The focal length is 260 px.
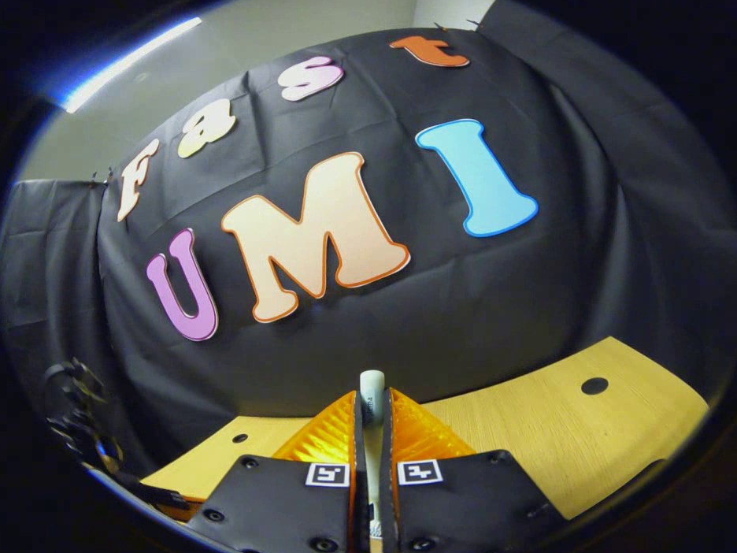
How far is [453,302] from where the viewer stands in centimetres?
47.5

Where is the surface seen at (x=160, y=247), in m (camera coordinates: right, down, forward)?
(-0.554, -0.094, 0.497)

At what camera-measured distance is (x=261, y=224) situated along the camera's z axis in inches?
20.41

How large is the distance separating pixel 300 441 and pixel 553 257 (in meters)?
0.551

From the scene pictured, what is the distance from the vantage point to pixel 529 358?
17.56 inches

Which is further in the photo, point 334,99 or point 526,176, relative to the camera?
point 334,99

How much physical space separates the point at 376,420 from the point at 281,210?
51.7 cm

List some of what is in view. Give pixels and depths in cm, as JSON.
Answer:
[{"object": "table", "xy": [537, 428], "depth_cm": 26.4}, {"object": "toothbrush handle", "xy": [372, 387], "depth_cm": 12.6}]

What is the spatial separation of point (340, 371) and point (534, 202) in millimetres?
586

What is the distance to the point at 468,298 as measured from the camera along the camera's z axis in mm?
468

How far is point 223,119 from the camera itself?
1.748ft

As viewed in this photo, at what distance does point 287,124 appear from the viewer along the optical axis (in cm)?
52.0

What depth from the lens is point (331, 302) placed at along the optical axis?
0.514 metres

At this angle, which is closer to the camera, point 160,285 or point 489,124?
point 489,124

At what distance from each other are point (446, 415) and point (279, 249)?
0.528 meters

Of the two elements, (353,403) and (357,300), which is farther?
(357,300)

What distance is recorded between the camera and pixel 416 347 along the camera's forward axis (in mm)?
494

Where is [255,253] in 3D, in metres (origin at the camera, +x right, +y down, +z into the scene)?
(-0.249, -0.060, 0.517)
